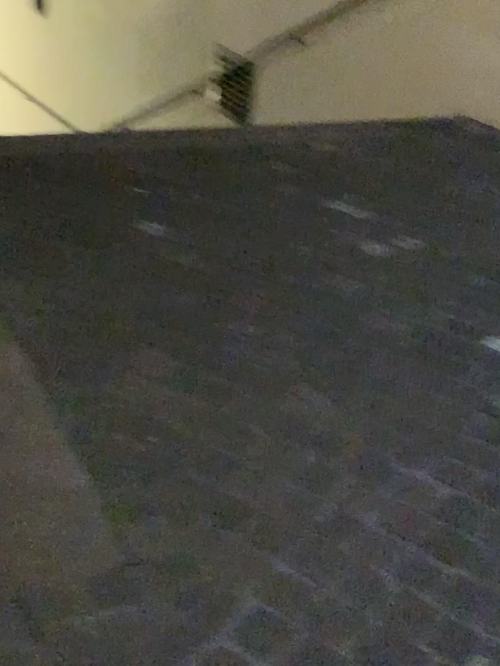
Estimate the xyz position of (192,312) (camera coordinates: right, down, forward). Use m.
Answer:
(-0.16, -0.06, 2.79)

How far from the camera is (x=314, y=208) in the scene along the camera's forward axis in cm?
356

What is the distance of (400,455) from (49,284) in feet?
3.86

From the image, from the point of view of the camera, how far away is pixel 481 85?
465 cm

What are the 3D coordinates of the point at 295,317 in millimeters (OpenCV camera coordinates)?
(130, -44, 2805)

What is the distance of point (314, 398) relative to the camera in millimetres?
2446

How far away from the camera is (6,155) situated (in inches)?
149

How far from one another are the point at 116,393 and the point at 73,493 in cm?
38

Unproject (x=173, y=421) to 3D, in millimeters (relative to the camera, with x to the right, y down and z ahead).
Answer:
(-177, 204, 2311)

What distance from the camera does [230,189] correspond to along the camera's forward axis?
368cm

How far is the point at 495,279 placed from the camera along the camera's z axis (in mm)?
3137

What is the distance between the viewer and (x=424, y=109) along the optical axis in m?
4.92

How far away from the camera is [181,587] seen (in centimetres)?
185

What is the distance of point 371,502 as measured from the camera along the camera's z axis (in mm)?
2117
